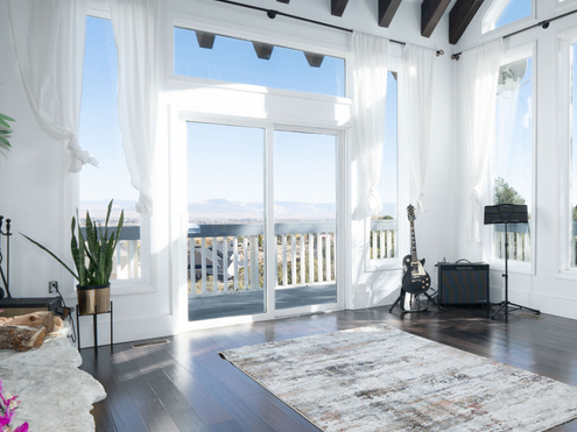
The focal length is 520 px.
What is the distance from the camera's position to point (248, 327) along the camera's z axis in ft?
16.2

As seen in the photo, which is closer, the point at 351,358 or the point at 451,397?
the point at 451,397

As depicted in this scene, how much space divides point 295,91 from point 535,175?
263cm

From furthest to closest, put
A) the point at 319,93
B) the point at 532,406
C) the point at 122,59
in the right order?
1. the point at 319,93
2. the point at 122,59
3. the point at 532,406

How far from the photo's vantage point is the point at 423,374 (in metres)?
3.29

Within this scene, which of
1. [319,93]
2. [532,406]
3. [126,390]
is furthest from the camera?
[319,93]

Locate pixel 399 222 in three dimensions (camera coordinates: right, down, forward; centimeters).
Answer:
(133, 8, 594)

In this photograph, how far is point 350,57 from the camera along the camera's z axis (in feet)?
18.3

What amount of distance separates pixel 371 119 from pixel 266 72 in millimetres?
1201

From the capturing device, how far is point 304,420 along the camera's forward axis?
2729mm

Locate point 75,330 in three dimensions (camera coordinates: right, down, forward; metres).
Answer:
(-1.56, 0.88, 4.32)

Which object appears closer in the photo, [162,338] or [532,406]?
[532,406]

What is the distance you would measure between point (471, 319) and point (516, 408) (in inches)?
89.4

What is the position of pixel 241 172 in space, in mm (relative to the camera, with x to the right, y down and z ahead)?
(-402, -418, 5228)

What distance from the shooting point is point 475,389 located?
116 inches

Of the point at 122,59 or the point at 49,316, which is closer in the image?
the point at 49,316

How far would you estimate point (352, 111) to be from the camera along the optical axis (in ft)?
18.3

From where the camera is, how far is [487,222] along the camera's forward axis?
196 inches

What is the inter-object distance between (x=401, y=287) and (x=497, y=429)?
2994mm

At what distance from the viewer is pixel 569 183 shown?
185 inches

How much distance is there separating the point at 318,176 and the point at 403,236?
1.27 metres

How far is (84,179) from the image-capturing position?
4.61 metres

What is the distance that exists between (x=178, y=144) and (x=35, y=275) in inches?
60.3
